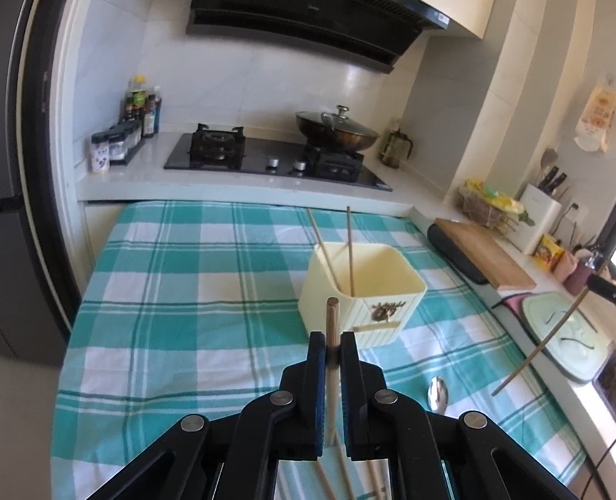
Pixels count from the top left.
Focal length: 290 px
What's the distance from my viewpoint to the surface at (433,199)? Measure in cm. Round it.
Around 103 cm.

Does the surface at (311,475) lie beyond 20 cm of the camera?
yes

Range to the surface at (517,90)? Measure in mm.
About 797 mm.

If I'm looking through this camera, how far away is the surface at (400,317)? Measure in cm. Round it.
About 42 cm from the camera.

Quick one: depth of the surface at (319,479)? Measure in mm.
Depth: 257 mm.

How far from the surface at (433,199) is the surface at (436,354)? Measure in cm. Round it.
Somewhere around 74 cm.

